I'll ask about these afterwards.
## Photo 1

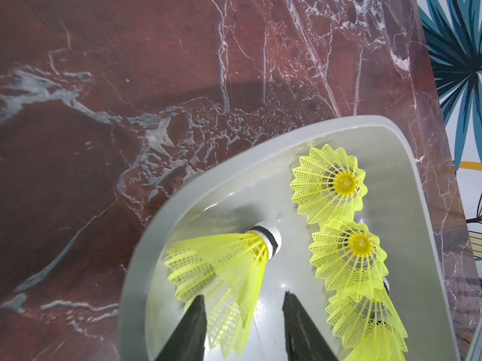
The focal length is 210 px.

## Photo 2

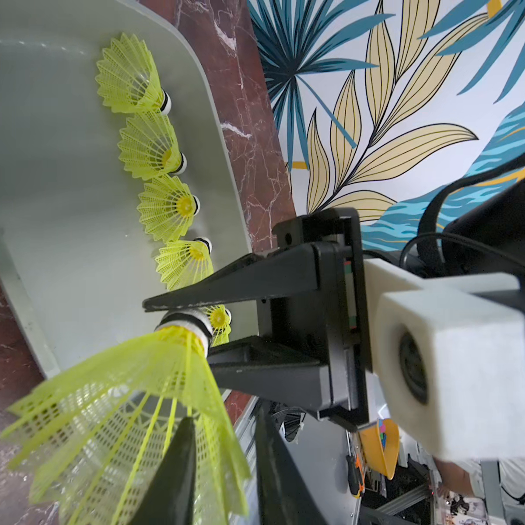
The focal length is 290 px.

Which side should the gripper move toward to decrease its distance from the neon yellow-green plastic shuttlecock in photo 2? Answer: left
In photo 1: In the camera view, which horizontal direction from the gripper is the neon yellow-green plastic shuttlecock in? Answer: right
